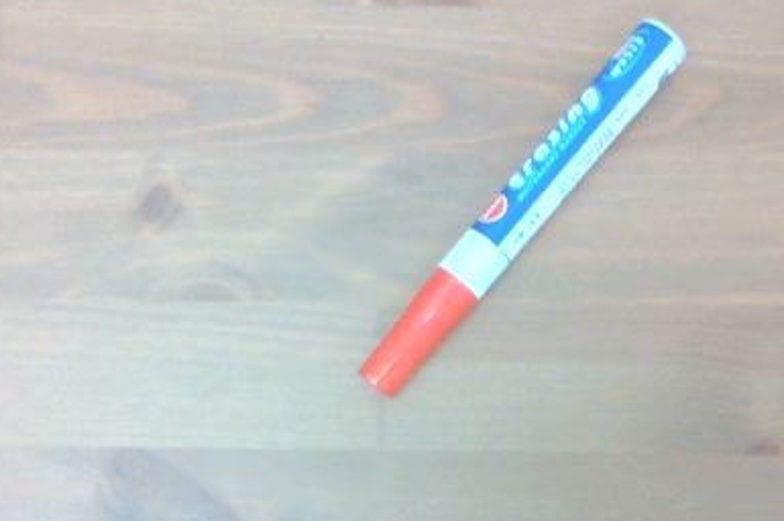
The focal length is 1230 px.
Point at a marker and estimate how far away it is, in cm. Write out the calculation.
Position in the image: (526, 206)
Edge pixels: (371, 386), (671, 31)
Span in pixels = √((671 − 371)² + (386 − 31)²) = 465 px
True span ≈ 13.2 cm
Distance from the camera = focal length × true span / span in pixels = 1230 × 13.2 / 465 = 34.9 cm
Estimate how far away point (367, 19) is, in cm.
37.4
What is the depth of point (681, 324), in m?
0.369
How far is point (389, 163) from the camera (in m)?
0.372
